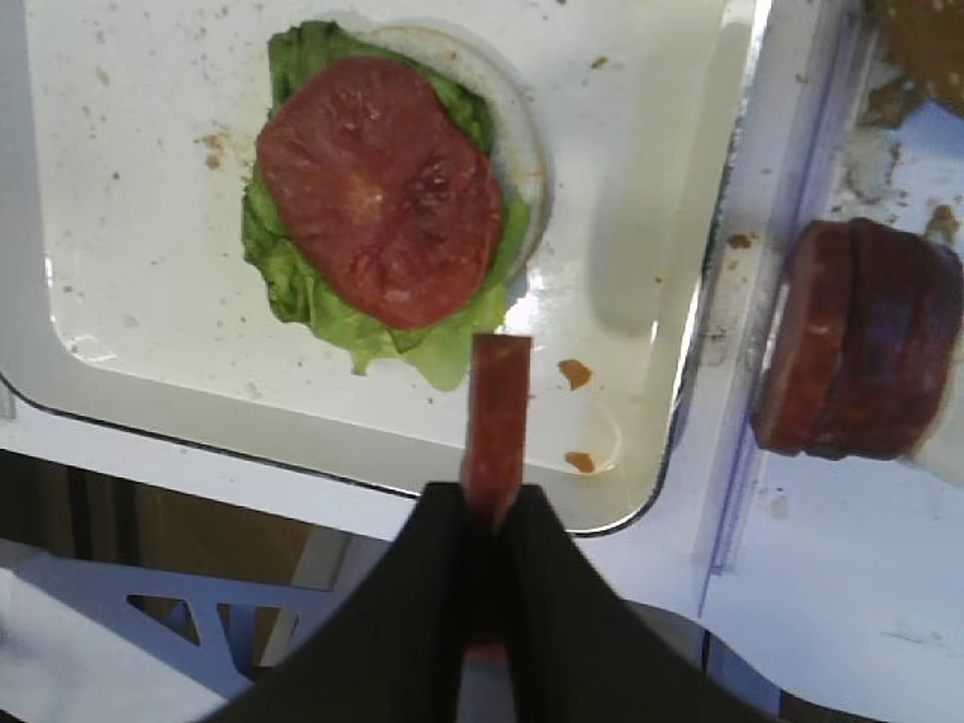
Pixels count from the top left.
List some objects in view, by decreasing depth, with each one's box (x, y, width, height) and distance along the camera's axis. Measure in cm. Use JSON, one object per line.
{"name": "white tray", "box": [0, 0, 755, 532], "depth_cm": 28.5}
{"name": "green lettuce leaf", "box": [243, 21, 287, 371], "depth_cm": 23.7}

